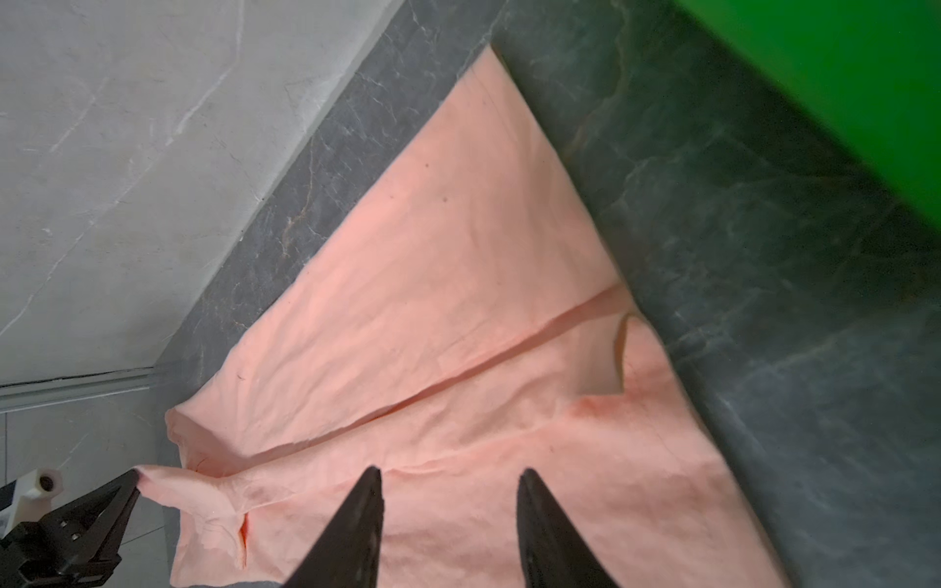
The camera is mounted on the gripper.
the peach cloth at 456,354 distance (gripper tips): 10.1 cm
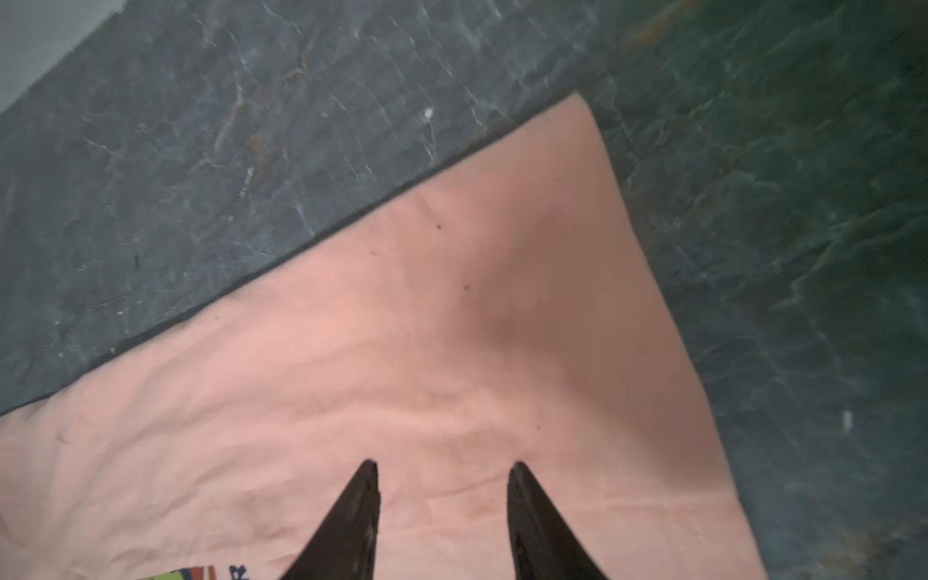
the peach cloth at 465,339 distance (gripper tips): 5.4 cm
